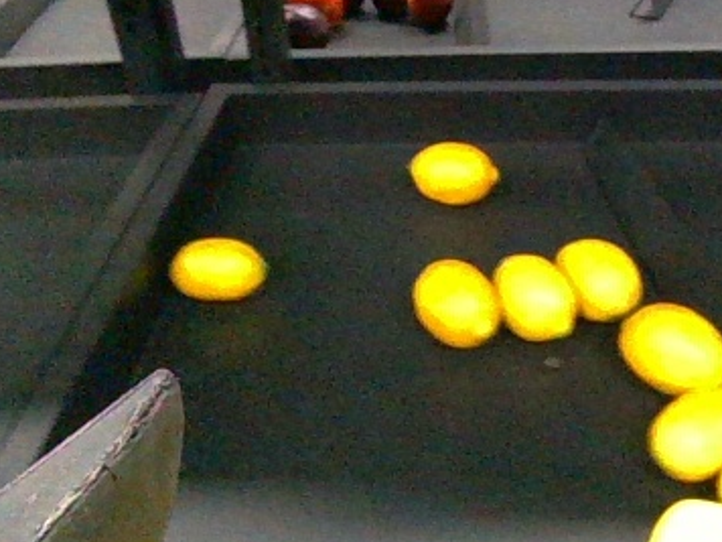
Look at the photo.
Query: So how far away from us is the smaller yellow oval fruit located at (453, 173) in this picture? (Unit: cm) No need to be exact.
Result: ~87 centimeters.
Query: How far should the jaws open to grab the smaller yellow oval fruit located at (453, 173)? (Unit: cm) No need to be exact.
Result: ~7 centimeters.
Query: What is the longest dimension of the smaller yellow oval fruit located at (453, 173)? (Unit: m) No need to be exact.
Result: ~0.10 meters.
